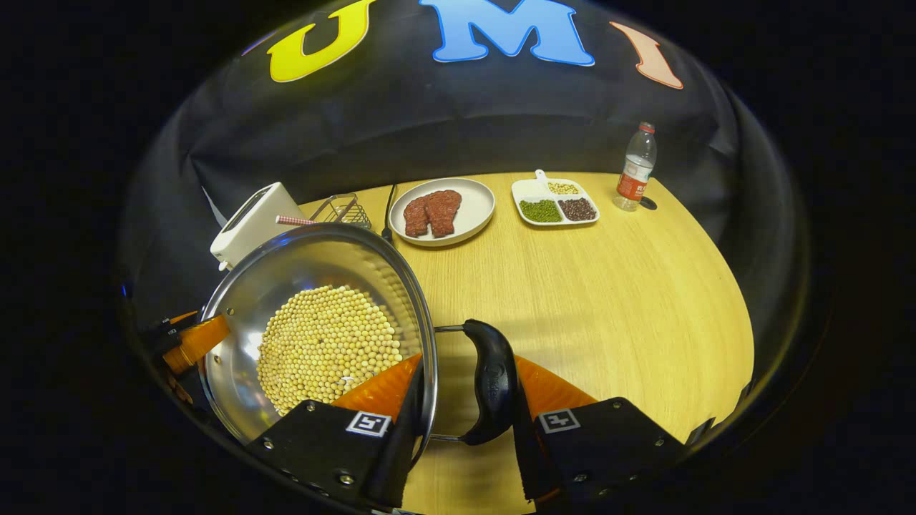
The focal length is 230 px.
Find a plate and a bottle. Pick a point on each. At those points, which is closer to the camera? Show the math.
Plate: at (478, 199), depth ≈ 46.0 cm
Bottle: at (631, 183), depth ≈ 33.6 cm
Comparison: 33.6 < 46.0
Answer: bottle
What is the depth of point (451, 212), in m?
0.43
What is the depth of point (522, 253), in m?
0.36
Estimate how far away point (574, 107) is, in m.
0.35
